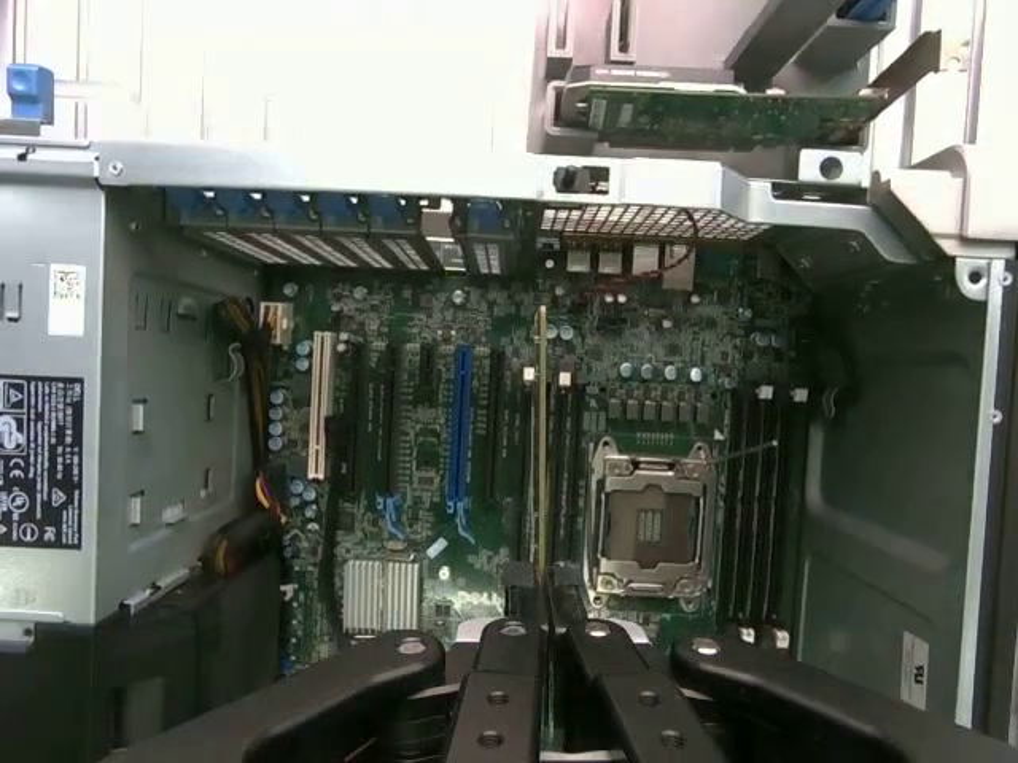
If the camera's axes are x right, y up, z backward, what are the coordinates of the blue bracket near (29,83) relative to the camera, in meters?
[-0.175, 0.112, -0.227]
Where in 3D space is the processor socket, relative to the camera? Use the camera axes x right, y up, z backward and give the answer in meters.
[0.087, -0.067, -0.373]
